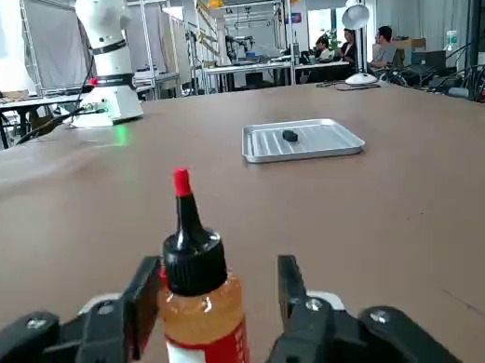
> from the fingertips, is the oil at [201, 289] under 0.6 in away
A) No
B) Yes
A
